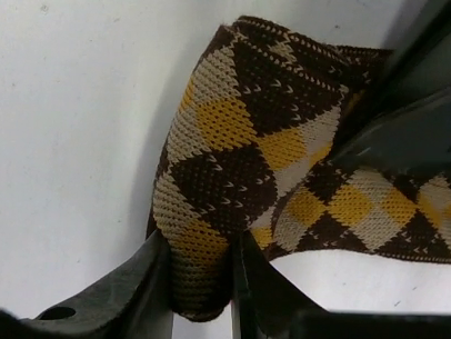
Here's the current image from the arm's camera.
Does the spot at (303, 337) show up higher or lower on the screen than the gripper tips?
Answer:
Lower.
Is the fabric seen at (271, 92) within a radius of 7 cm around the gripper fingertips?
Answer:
Yes.
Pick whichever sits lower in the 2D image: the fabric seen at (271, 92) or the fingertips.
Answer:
The fingertips.
